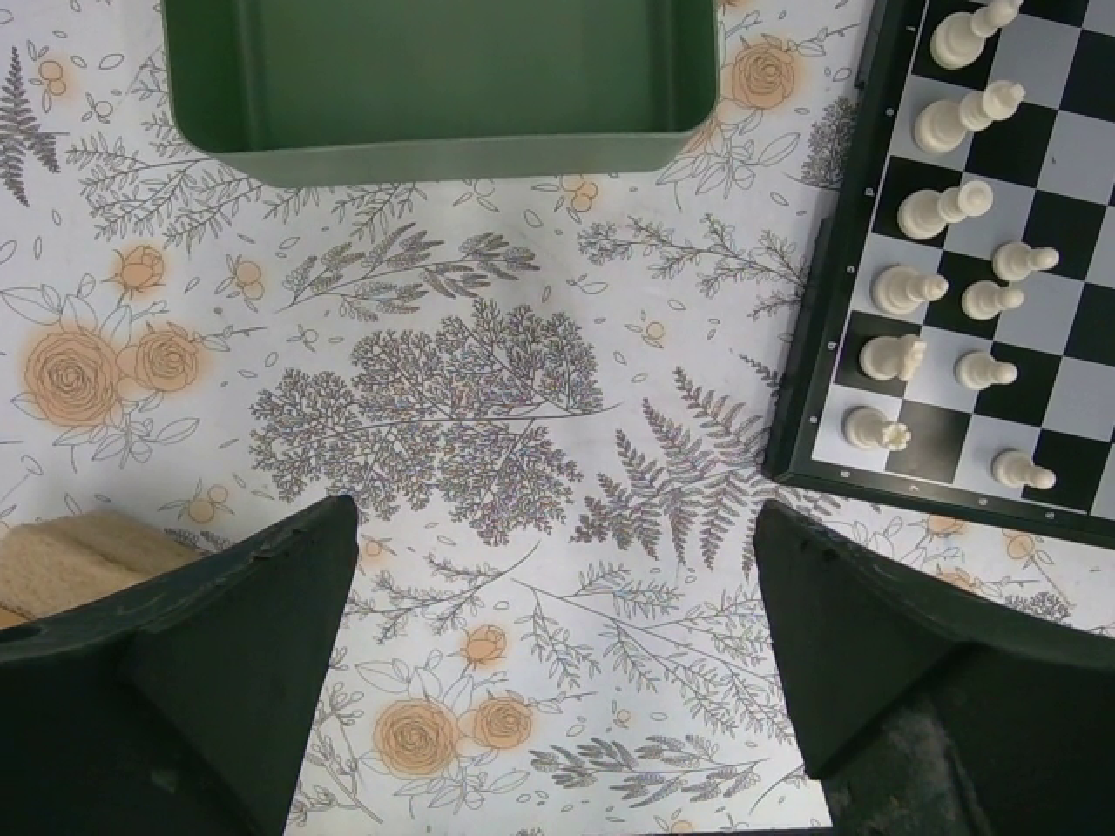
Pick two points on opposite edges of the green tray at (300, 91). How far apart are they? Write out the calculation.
True size ≈ 18.5 cm
Edge pixels: (171, 93), (715, 93)
Size in pixels = 715 - 171 = 544 px
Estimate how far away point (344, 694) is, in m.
0.312
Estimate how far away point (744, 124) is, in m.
0.285
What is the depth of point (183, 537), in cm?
30.0
